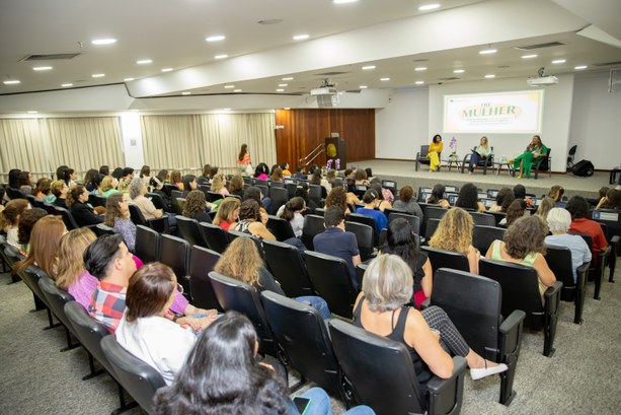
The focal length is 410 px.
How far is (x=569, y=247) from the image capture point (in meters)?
3.80

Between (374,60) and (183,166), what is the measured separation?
32.3ft

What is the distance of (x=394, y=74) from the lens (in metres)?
9.94

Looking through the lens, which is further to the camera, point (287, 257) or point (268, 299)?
point (287, 257)

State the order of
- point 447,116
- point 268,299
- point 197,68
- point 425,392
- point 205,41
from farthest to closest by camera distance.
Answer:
1. point 447,116
2. point 197,68
3. point 205,41
4. point 268,299
5. point 425,392

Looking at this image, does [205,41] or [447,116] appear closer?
[205,41]

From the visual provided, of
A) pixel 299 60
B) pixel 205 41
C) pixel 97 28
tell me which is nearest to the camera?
pixel 97 28

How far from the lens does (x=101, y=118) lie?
503 inches

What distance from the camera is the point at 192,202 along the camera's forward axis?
18.1 feet

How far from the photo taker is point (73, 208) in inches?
234

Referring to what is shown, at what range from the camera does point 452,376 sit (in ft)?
6.75

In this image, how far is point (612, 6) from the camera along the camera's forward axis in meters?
3.40

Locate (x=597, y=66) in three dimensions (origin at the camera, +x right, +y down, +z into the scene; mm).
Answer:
(7559, -3713, 10938)

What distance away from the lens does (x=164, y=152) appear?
14.2 meters

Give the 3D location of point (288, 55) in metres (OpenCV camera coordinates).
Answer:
(-0.42, -2.87, 7.84)

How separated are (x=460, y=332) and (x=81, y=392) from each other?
9.31 ft

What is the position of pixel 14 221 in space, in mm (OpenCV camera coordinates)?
(-3460, 166, 4852)

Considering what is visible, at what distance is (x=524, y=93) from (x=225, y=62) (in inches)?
396

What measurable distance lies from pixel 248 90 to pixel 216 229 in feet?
31.3

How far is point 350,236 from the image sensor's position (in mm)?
3873

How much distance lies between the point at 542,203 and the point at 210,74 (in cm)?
738

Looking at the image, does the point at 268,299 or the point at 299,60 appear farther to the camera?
the point at 299,60

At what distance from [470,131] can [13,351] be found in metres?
14.9
